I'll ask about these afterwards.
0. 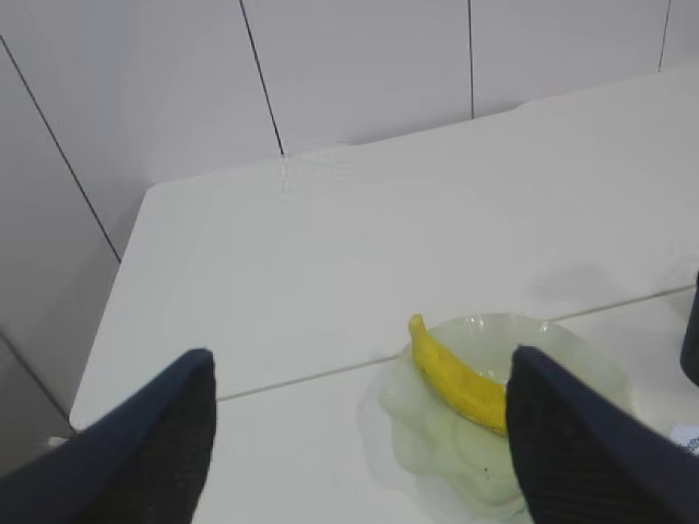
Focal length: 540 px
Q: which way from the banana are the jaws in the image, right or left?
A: Left
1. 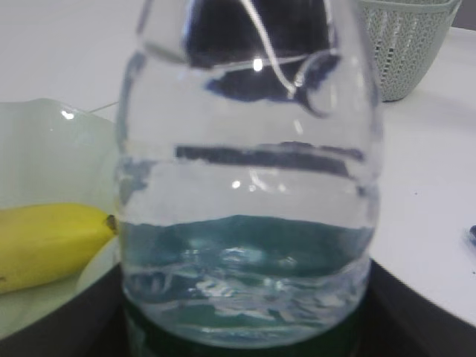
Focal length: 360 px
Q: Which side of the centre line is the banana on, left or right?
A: Left
